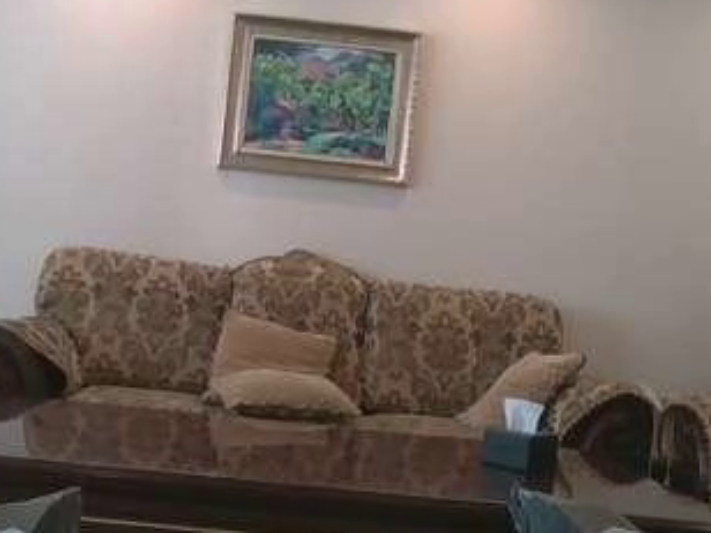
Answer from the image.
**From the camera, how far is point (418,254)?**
approximately 392.4 centimetres

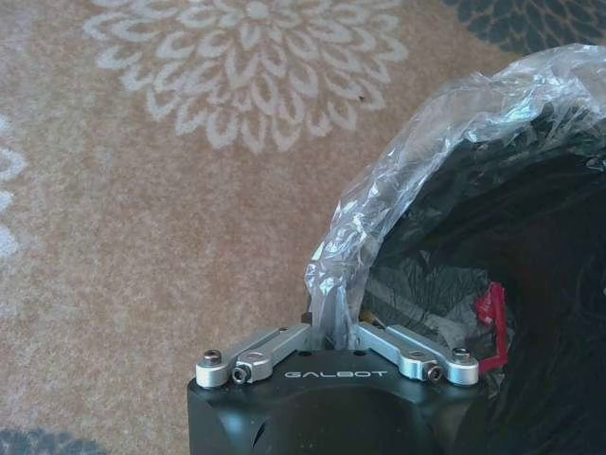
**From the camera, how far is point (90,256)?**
approximately 43.4 centimetres

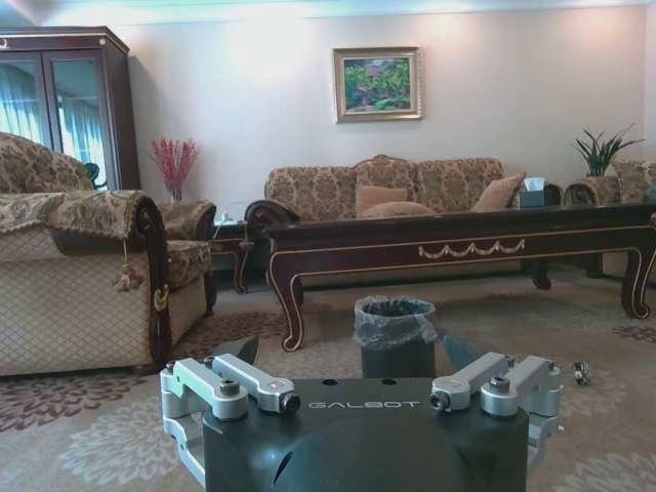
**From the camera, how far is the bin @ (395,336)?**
approximately 109.2 centimetres

